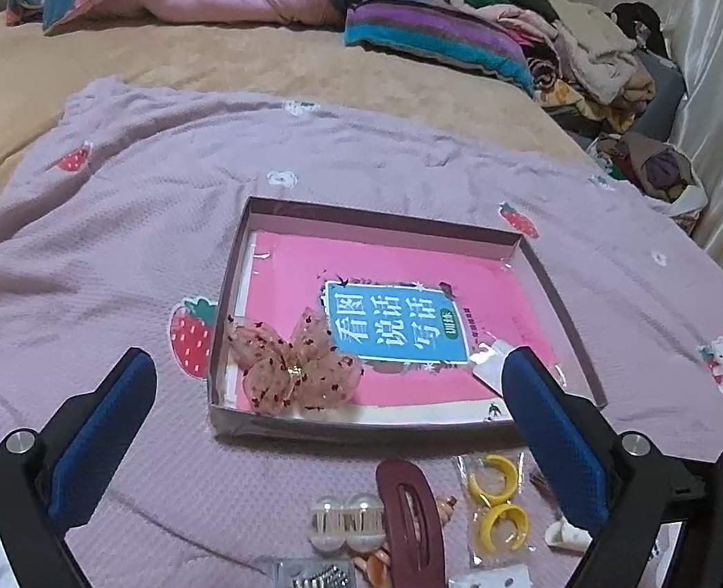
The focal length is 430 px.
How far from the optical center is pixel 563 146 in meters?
0.855

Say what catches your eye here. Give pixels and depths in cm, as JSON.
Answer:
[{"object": "purple blanket", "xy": [50, 294], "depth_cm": 28.6}, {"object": "shallow box", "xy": [383, 218], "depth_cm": 42.7}, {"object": "sheer pink bow", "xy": [293, 371], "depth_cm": 28.2}, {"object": "maroon hair clip", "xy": [411, 531], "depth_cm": 22.7}]

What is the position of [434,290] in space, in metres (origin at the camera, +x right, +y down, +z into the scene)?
(0.071, -0.003, 0.410)

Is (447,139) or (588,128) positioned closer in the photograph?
(447,139)

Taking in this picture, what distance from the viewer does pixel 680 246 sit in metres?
0.618

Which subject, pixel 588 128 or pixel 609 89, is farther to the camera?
pixel 588 128

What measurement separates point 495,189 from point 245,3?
36.36 inches

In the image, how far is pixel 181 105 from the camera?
51.6 cm

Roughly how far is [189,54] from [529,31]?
4.325 ft

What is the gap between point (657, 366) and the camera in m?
0.402

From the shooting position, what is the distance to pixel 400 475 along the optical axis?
0.265 m

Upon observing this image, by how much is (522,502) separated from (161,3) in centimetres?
130.6

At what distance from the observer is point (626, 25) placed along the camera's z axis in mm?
1521

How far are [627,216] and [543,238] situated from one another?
27.6 cm

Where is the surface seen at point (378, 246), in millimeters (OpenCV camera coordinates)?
(18, -49, 440)

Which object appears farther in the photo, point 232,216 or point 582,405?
point 232,216

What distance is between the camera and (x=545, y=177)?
2.224 feet

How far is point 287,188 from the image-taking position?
461 mm
